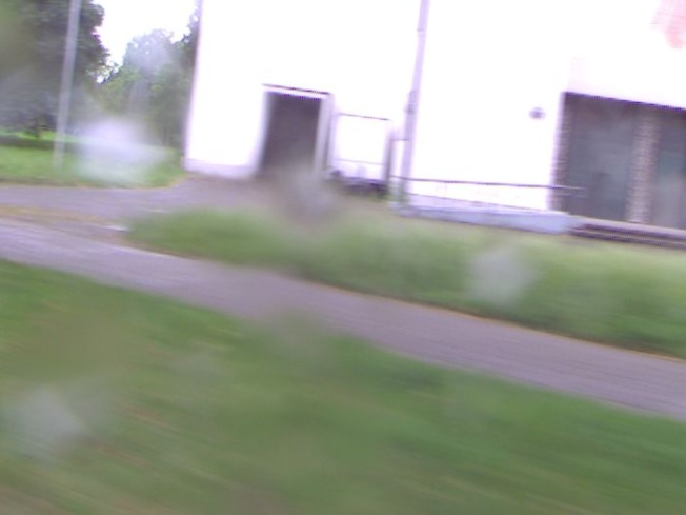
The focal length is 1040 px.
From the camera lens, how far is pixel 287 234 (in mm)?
13766

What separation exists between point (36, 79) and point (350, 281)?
25.6 meters

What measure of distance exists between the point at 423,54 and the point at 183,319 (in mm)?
19724

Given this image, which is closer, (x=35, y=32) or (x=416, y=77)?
(x=416, y=77)

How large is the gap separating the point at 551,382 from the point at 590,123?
70.0 ft

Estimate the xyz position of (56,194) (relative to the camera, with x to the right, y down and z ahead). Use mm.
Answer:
(-5569, -1208, 20915)

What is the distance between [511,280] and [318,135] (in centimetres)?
2365

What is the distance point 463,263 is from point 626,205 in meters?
17.4

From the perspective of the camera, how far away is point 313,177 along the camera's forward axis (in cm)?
3234

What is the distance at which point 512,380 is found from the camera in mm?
6845

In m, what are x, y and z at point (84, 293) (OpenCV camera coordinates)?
(-2.11, 0.27, 8.83)

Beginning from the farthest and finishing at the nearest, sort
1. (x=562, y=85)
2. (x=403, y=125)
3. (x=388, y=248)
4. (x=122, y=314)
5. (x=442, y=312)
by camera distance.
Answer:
(x=403, y=125) > (x=562, y=85) > (x=388, y=248) > (x=442, y=312) > (x=122, y=314)

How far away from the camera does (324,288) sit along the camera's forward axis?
438 inches

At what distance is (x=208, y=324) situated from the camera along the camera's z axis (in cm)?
779

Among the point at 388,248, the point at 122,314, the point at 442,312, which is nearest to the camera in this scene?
the point at 122,314

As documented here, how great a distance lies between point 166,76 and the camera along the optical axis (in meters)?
76.6

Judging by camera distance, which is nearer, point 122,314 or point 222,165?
point 122,314

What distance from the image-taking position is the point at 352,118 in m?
30.8

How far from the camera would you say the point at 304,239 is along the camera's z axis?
40.4 feet

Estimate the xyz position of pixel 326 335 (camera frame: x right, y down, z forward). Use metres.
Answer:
(-0.11, 0.56, 7.93)

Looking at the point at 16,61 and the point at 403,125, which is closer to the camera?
the point at 403,125

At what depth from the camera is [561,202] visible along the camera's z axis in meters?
26.6

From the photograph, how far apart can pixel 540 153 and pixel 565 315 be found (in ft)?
56.9
